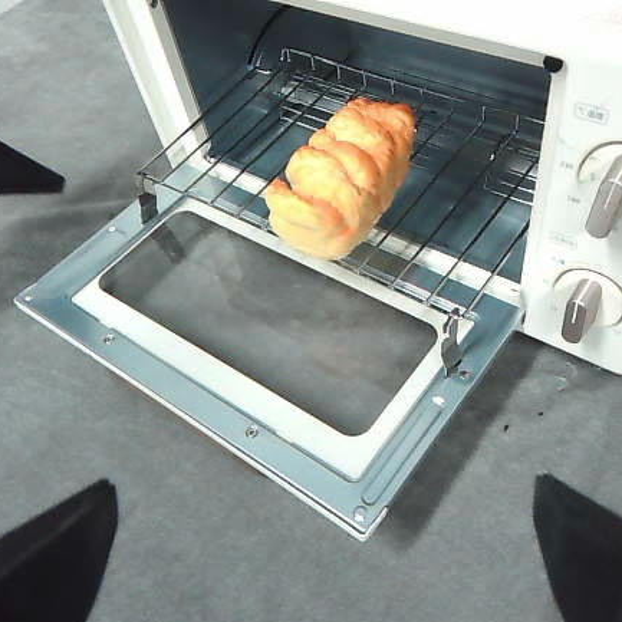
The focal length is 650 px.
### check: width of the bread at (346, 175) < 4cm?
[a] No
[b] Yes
a

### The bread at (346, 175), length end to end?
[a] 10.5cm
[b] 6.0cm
a

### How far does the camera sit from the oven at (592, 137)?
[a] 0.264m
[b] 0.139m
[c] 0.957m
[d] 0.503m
a

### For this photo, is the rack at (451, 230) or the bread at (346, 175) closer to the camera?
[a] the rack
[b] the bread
b

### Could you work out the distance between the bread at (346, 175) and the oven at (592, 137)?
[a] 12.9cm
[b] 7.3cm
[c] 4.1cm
a

